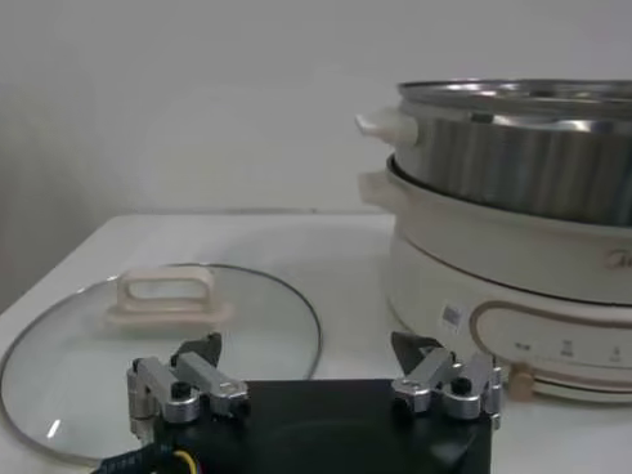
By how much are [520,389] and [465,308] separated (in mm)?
70

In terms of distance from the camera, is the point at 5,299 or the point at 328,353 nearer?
the point at 328,353

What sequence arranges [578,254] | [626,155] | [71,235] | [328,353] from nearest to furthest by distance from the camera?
[626,155] < [578,254] < [328,353] < [71,235]

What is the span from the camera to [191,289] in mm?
413

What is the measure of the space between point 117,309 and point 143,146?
374 mm

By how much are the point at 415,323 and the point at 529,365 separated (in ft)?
0.31

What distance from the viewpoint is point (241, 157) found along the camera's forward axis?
69.1 cm

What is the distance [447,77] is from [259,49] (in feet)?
0.94

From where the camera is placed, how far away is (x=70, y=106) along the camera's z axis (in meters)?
0.64

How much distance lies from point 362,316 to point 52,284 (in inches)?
14.39

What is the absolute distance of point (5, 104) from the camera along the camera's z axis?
24.98 inches

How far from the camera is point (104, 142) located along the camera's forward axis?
2.191 ft

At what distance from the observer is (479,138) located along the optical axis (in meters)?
0.30

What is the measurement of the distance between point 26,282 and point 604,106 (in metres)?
0.88

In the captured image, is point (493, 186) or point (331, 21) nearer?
point (493, 186)

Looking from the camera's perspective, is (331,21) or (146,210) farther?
(146,210)

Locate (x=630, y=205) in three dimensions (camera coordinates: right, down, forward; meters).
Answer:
(0.188, -0.019, 0.270)

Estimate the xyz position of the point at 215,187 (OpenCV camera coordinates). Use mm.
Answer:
(-171, -83, 707)

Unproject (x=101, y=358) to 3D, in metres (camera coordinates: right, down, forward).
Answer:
(-0.191, 0.108, 0.359)

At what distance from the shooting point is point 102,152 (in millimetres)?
674

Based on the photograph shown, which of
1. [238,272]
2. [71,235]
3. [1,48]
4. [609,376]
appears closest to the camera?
[609,376]

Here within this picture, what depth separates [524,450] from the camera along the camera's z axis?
11.71 inches

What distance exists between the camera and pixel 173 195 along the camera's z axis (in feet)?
2.33
